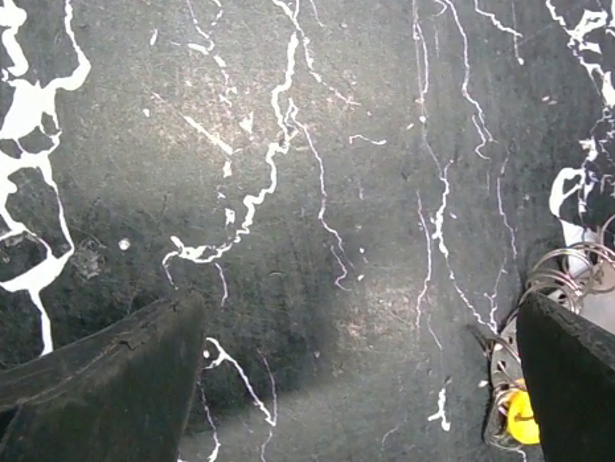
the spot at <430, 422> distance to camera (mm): 206
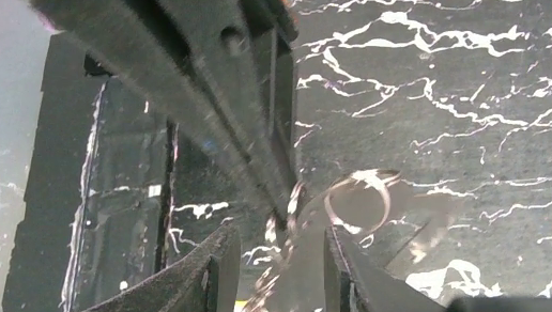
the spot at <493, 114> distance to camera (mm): 334
